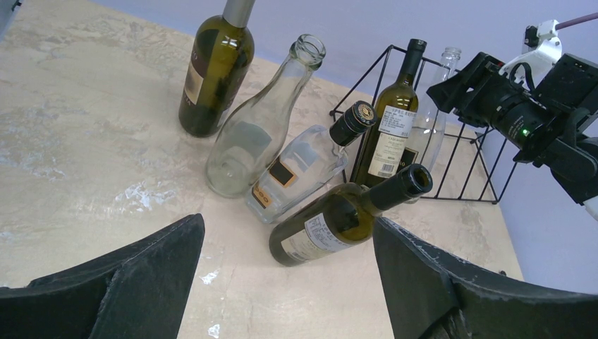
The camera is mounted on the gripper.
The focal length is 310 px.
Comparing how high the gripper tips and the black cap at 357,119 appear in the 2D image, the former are lower.
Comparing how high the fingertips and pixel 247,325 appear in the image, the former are higher.
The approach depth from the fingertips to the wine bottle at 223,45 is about 27 cm.
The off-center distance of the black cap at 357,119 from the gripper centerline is 6 cm right.
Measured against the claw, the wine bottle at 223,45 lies left.
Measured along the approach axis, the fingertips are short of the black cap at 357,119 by 16 cm.
